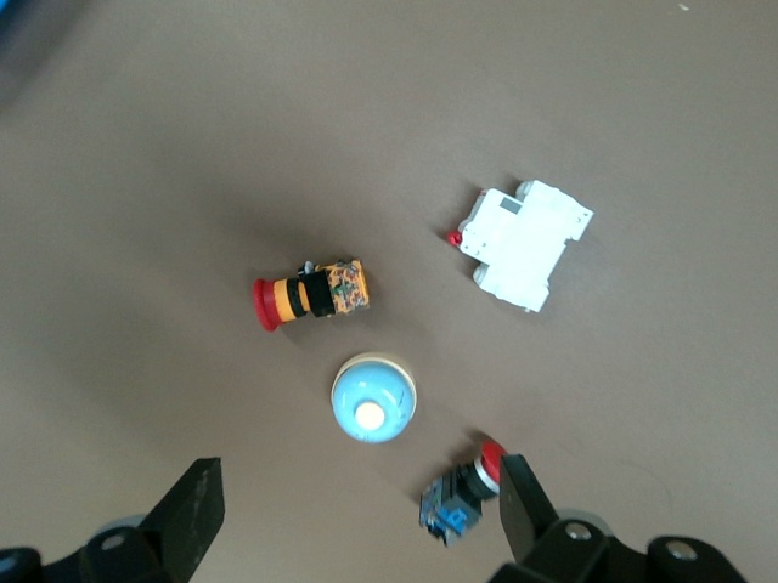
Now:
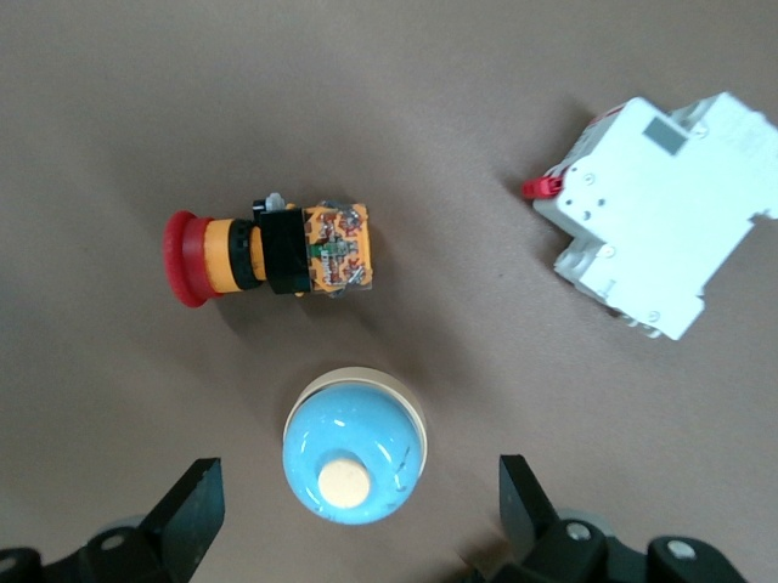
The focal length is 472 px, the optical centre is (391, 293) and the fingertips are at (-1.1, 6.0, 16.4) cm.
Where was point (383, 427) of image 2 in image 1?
[387, 383]
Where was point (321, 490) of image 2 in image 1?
[357, 422]
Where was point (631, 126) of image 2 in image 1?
[492, 203]
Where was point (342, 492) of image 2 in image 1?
[369, 422]
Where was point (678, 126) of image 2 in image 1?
[516, 200]
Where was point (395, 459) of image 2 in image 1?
[396, 400]
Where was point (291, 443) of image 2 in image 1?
[336, 400]
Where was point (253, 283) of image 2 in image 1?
[303, 313]
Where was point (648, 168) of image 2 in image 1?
[505, 222]
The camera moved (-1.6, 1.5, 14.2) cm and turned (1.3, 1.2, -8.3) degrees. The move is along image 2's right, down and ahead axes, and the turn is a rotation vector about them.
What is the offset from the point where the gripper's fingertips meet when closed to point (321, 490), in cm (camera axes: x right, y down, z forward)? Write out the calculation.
Same point in image 1: (357, 422)
Lens distortion: small
Corrected for the turn = (357, 422) rotated by (-1.3, -1.2, 8.3) degrees = (328, 427)
Disparity in y = 427 - 490 = -63 px
Pixels from centre = 427 - 293 = 134 px
Depth = (focal length * move down - pixels from centre * move ahead) / disparity = (472 * 1.5 - 134 * 14.2) / (-63) = (708 - 1902.8) / (-63) = -1194.8 / (-63) = 19.0 cm
Right of the camera = (x - centre x) * depth / focal length = (321 - 391) * 19.0 / 472 = -2.8 cm
Down from the camera = (y - centre y) * depth / focal length = (490 - 293) * 19.0 / 472 = 7.9 cm
From the fingertips = (right, down, depth) - fingertips = (-2.8, 7.9, 19.0) - (-1.1, 6.0, 16.4) = (-1.7, 1.9, 2.6) cm
Between the fingers? no
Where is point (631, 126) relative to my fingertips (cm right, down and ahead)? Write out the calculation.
Same point in image 1: (492, 203)
Lens distortion: small
Corrected for the turn = (492, 203) rotated by (-1.3, -1.2, 8.3) degrees = (492, 229)
Disparity in x = 492 - 631 = -139 px
Pixels from centre = 492 - 391 = 101 px
Depth = (focal length * move right - pixels from centre * move ahead) / disparity = (472 * (-1.6) - 101 * 14.2) / (-139) = (-755.2 - 1434.2) / (-139) = -2189.4 / (-139) = 15.8 cm
Right of the camera = (x - centre x) * depth / focal length = (631 - 391) * 15.8 / 472 = 8.0 cm
Down from the camera = (y - centre y) * depth / focal length = (126 - 293) * 15.8 / 472 = -5.6 cm
From the fingertips = (right, down, depth) - fingertips = (8.0, -5.6, 15.8) - (-1.1, 6.0, 16.4) = (9.1, -11.6, -0.6) cm
Between the fingers? no
